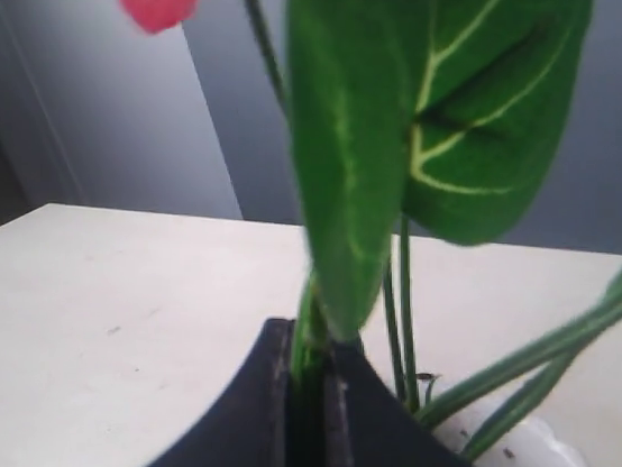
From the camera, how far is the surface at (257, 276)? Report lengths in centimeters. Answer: 43.6 centimetres
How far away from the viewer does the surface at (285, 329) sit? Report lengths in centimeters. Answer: 11.1 centimetres
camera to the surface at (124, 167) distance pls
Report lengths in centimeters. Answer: 127.9 centimetres
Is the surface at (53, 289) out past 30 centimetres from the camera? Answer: yes
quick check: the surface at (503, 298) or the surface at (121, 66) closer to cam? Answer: the surface at (503, 298)
